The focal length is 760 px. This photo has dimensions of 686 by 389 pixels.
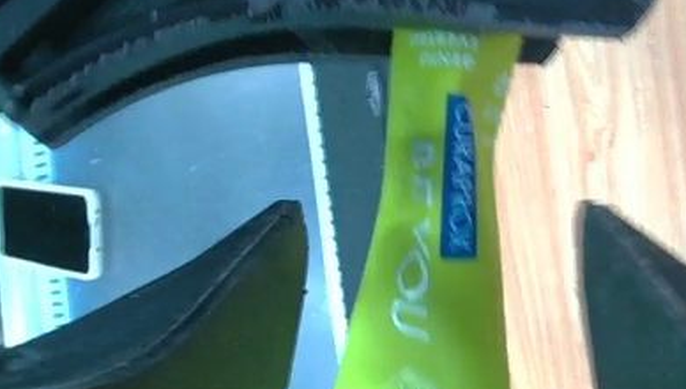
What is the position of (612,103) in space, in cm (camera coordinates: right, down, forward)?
(14.8, -4.9, 39.8)

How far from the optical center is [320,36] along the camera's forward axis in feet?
0.54

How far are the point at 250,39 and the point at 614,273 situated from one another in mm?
90

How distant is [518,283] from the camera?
45.0 cm

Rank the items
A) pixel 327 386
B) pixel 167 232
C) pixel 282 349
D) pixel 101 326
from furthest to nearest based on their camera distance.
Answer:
pixel 167 232 > pixel 327 386 > pixel 282 349 > pixel 101 326

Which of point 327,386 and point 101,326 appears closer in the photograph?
point 101,326

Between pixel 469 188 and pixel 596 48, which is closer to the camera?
pixel 469 188

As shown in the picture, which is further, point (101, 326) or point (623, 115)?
point (623, 115)

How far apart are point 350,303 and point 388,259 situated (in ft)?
1.23

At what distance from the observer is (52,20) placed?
10.7cm

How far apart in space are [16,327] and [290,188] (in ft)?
1.43

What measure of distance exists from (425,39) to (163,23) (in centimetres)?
5.9

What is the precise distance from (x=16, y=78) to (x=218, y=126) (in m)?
0.50

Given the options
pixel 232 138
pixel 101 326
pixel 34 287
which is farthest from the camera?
pixel 34 287

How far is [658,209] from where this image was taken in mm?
388

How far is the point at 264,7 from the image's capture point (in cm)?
11.7

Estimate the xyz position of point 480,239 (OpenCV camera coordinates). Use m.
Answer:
(0.027, 0.009, 0.148)

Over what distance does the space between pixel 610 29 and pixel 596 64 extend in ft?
0.90

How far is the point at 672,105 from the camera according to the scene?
0.38m

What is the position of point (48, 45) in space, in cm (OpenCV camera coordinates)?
(-4.1, -2.1, 11.1)

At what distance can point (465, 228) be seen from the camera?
0.482 ft

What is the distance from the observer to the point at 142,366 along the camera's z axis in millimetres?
82

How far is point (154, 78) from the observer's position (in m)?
0.16
